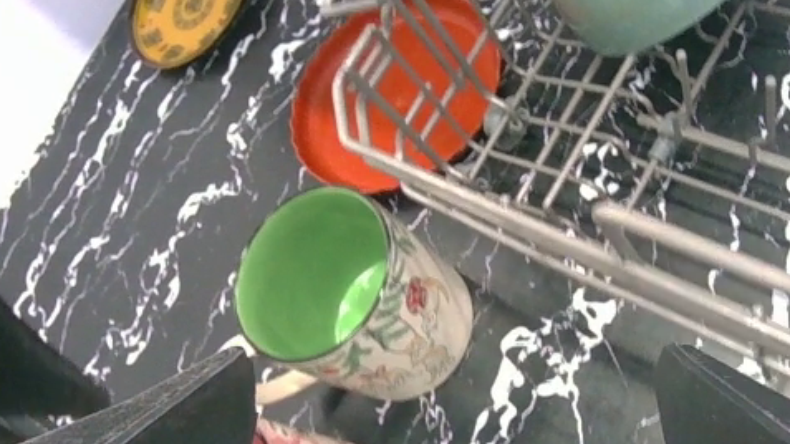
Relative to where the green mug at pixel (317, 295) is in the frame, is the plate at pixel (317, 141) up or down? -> Up
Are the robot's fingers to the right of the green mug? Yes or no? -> Yes
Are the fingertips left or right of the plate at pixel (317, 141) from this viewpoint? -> Right
